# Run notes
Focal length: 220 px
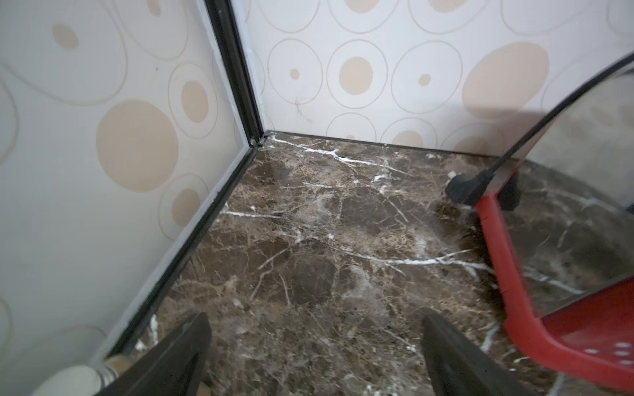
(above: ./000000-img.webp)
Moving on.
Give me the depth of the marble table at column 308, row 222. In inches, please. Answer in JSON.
{"value_in": 12}
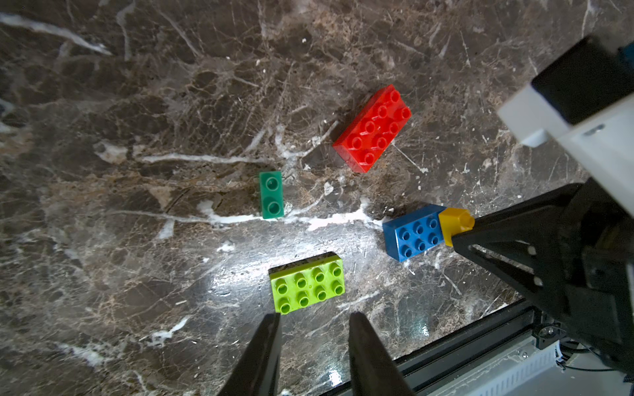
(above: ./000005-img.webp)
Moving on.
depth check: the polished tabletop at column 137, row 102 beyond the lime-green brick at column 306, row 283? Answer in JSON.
{"value": false}
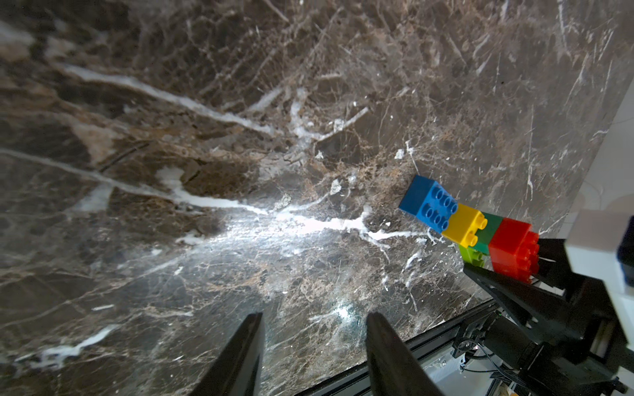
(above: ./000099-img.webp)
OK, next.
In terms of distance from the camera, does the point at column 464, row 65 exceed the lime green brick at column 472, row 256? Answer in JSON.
{"value": false}
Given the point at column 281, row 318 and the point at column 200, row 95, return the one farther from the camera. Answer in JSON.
{"value": "point at column 281, row 318"}
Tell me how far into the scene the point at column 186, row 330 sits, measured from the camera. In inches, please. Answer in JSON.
{"value_in": 5}
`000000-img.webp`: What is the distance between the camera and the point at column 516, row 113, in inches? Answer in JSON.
{"value_in": 14}
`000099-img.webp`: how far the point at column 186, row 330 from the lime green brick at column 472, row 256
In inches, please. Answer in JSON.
{"value_in": 10}
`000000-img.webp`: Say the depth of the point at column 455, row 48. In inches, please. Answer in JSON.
{"value_in": 13}
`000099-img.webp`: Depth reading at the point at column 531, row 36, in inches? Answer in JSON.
{"value_in": 9}
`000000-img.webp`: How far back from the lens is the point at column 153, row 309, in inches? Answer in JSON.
{"value_in": 10}
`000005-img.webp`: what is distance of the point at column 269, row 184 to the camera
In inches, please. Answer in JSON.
{"value_in": 6}
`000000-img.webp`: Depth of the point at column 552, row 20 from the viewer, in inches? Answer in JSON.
{"value_in": 11}
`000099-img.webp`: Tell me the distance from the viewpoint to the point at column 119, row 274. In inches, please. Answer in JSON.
{"value_in": 4}
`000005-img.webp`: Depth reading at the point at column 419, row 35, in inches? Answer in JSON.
{"value_in": 8}
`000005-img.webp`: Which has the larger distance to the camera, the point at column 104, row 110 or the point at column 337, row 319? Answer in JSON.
{"value": "point at column 337, row 319"}
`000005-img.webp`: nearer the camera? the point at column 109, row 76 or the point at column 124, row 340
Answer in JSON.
{"value": "point at column 109, row 76"}
